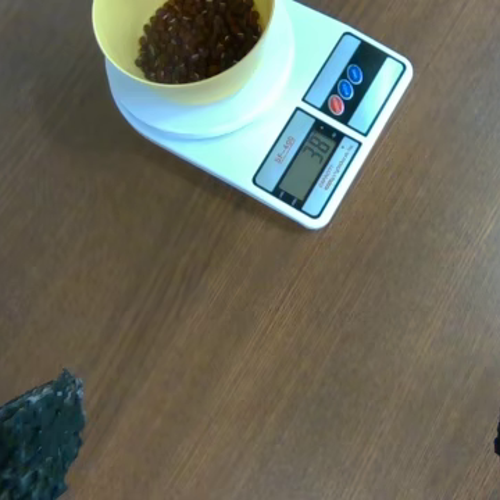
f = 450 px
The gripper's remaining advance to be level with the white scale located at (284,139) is 26.3 cm.
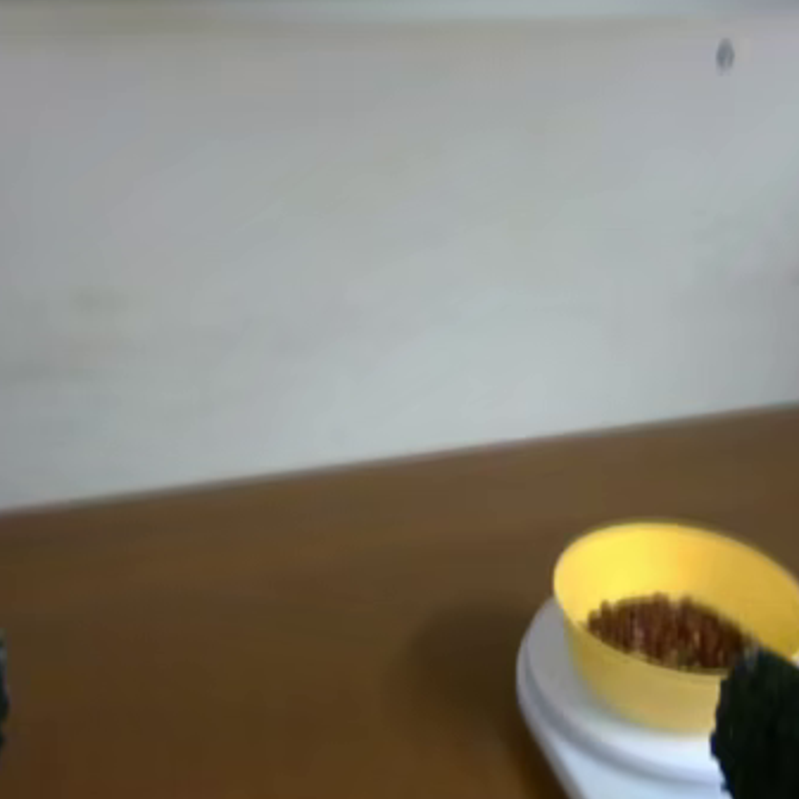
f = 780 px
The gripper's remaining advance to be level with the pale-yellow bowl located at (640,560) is 27.8 cm.
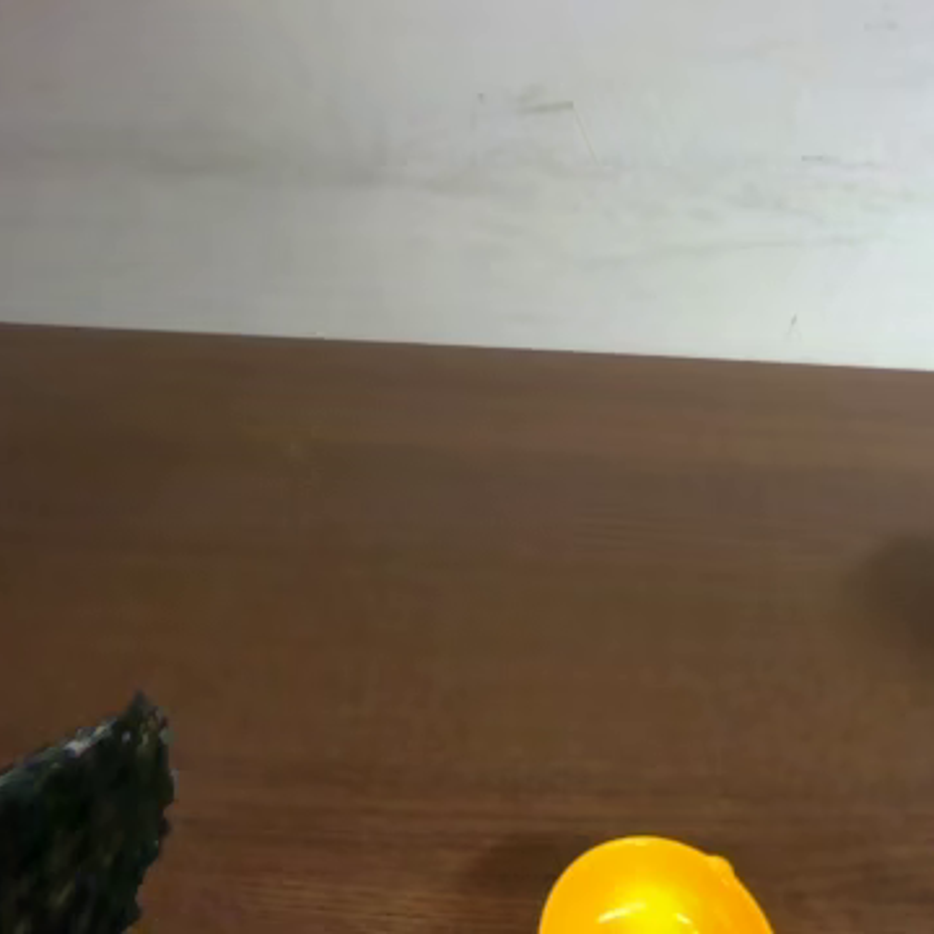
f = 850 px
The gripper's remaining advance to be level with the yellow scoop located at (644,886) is 8.9 cm.
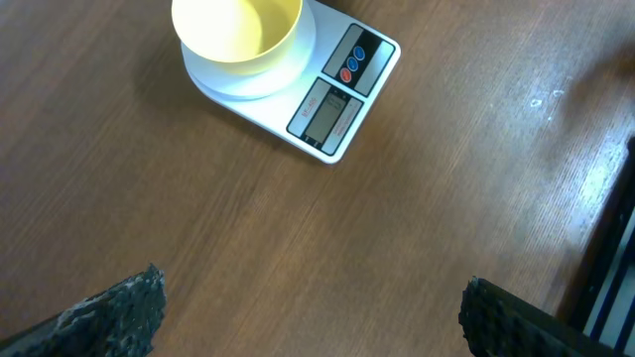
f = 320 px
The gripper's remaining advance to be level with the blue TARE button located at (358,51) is 29.6 cm.
